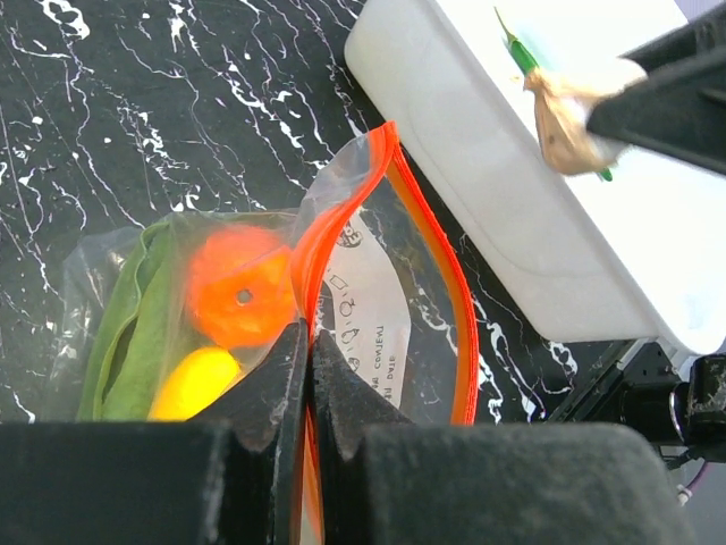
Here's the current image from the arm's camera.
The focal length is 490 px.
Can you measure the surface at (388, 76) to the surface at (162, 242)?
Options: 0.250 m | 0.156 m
0.250 m
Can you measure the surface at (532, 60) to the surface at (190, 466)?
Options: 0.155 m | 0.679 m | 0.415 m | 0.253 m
0.679 m
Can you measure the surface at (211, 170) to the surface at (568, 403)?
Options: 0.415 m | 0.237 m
0.415 m
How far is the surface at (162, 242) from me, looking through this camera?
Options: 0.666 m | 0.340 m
0.340 m
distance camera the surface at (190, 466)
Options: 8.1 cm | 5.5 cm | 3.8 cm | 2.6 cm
3.8 cm
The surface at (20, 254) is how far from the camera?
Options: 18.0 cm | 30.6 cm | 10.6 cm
30.6 cm
